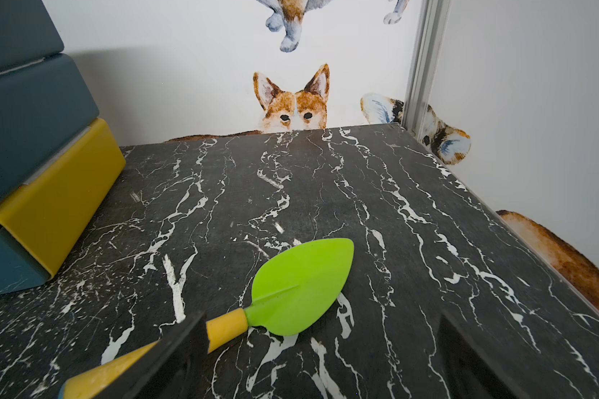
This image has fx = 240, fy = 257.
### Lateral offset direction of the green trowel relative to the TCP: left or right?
left

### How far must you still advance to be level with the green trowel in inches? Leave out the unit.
3.8

